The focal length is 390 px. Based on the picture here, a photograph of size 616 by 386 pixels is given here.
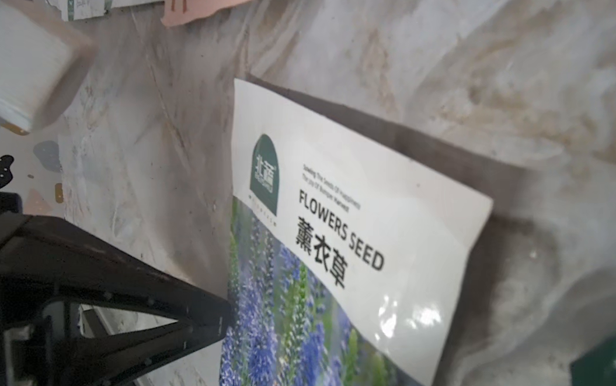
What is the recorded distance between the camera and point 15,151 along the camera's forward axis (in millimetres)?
567

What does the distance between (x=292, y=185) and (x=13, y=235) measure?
0.093m

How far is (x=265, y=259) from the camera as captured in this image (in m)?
0.149

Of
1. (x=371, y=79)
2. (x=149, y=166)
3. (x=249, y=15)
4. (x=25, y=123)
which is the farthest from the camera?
(x=149, y=166)

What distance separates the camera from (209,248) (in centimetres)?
19.5

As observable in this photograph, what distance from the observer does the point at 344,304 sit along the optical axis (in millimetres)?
112

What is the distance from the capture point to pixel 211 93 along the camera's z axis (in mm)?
179

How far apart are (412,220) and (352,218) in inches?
0.80

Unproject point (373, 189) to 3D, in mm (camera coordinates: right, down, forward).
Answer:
(18, -1, 100)

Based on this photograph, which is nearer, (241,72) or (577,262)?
(577,262)

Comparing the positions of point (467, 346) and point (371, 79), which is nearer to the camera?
point (467, 346)

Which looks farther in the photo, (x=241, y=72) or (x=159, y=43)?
(x=159, y=43)

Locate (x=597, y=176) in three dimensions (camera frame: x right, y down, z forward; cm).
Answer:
(5.0, -0.3, 6.1)

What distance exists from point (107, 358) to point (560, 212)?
0.539ft

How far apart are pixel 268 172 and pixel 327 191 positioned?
3.3 cm

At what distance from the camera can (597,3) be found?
0.200 ft

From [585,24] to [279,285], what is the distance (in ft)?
0.370

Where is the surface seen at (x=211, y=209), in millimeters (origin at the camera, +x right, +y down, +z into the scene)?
(-42, 8, 189)

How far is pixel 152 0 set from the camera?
219mm

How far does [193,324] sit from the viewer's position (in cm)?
16.8

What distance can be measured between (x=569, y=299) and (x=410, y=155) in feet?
0.150

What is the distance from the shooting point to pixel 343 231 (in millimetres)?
110

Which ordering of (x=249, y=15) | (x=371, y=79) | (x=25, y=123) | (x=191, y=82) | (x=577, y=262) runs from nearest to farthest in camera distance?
(x=577, y=262) < (x=371, y=79) < (x=25, y=123) < (x=249, y=15) < (x=191, y=82)
